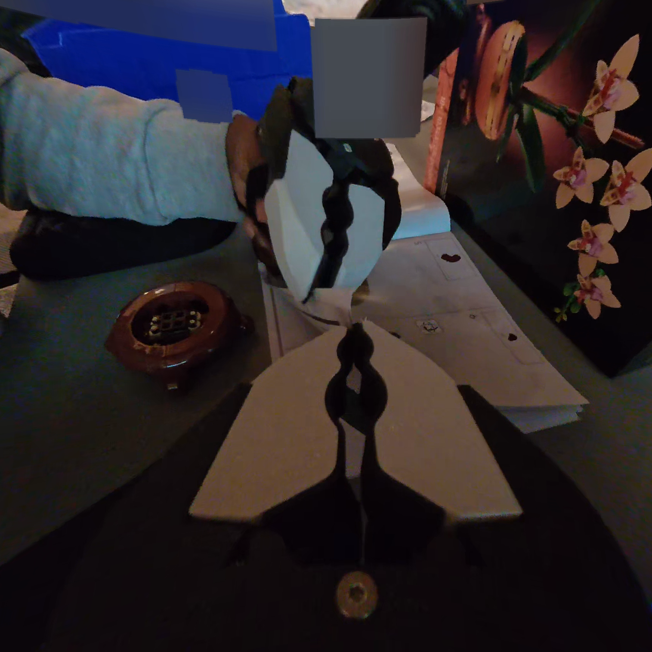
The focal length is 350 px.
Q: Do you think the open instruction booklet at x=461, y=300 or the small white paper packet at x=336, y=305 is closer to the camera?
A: It looks like the small white paper packet is nearer.
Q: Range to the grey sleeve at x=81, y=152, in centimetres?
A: Roughly 29.3 centimetres from the viewpoint.
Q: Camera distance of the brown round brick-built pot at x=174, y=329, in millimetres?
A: It's about 237 millimetres away.
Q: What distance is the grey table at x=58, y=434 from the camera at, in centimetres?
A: Estimated at 21.7 centimetres.
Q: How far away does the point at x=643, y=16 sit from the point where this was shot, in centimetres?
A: I'd say 15.0 centimetres.
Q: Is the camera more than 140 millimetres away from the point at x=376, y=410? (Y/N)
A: N
